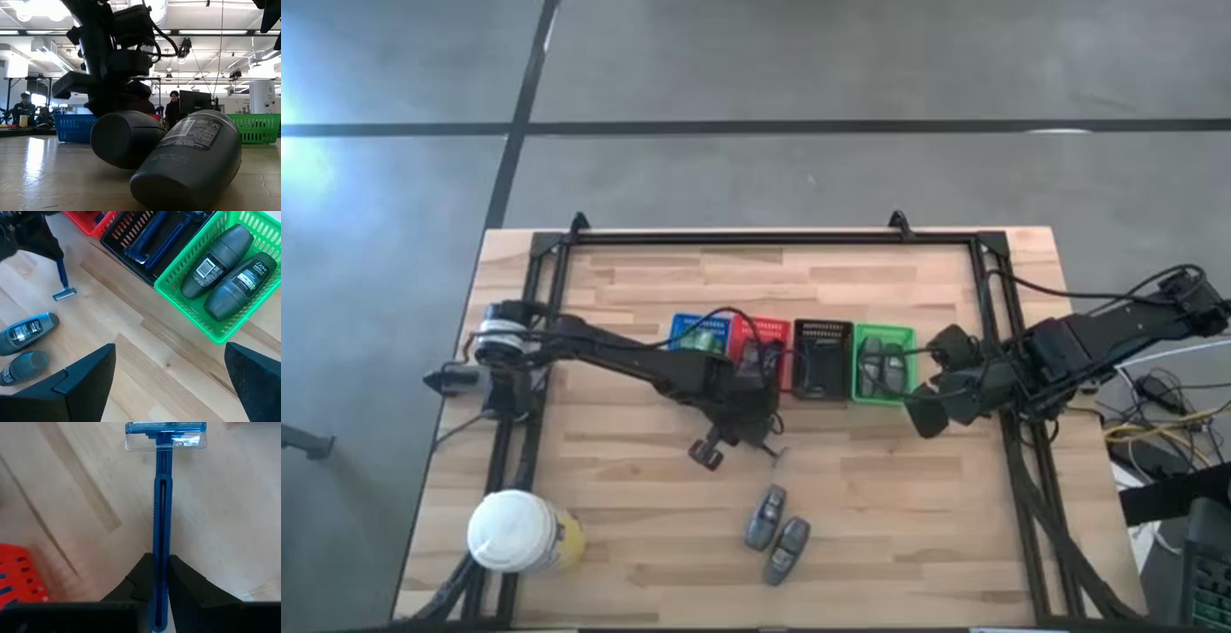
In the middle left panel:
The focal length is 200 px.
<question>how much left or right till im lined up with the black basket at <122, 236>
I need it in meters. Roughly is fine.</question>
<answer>0.06 m left</answer>
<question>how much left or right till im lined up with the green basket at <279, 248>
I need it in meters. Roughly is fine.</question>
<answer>0.14 m right</answer>
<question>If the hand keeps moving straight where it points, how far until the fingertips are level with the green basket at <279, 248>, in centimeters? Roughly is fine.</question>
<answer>17 cm</answer>
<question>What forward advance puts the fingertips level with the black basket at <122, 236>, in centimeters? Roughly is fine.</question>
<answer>23 cm</answer>
